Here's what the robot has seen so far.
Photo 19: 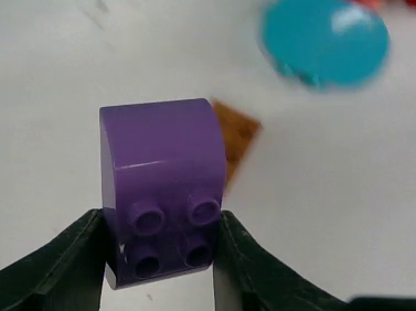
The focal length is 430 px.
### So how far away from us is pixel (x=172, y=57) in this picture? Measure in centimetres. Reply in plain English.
The depth is 24.1 centimeters.

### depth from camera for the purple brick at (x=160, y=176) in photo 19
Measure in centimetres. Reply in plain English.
It's roughly 11.3 centimeters from the lens.

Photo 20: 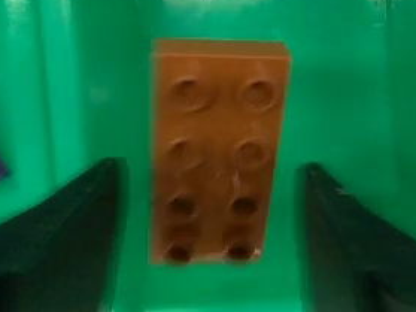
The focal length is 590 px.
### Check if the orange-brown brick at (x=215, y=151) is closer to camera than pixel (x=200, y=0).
yes

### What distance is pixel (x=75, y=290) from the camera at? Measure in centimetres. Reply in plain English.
10.7 centimeters, roughly.

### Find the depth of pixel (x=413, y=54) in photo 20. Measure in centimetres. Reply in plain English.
Roughly 19.4 centimeters from the viewpoint.

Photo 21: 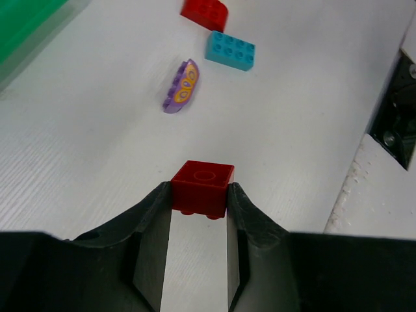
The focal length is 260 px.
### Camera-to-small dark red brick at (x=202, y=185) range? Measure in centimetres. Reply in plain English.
Approximately 13.5 centimeters.

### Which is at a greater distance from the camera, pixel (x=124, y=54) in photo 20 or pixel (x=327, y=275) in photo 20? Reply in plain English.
Pixel (x=124, y=54) in photo 20 is deeper.

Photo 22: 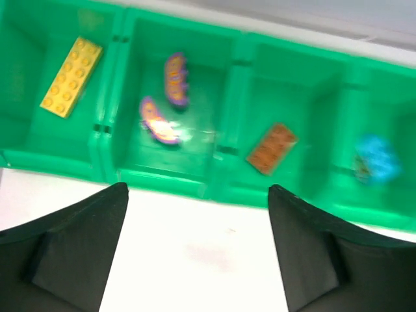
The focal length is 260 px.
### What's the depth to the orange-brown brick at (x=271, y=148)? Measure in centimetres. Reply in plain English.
About 32.2 centimeters.

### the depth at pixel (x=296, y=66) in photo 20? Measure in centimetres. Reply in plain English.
Approximately 22.5 centimeters.

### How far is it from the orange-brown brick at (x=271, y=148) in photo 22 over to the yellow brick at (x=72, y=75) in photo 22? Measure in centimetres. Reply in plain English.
About 25.8 centimeters.

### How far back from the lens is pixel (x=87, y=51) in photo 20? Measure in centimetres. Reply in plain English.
I'd say 16.6 centimeters.

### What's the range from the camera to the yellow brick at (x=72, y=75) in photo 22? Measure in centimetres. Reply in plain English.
About 30.0 centimeters from the camera.

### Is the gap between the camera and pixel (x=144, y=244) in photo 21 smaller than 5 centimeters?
no

